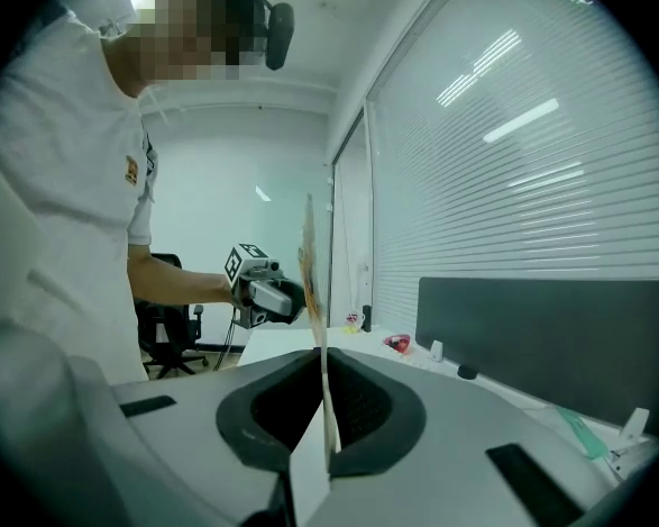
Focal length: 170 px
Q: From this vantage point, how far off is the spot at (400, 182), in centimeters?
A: approximately 72.9 centimeters
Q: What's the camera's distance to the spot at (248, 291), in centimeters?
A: approximately 28.1 centimeters
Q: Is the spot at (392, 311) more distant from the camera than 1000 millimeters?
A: no
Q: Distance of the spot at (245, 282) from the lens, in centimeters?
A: approximately 27.9 centimeters
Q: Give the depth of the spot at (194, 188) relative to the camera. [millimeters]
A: approximately 1669 millimeters
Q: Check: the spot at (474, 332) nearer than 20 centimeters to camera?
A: no
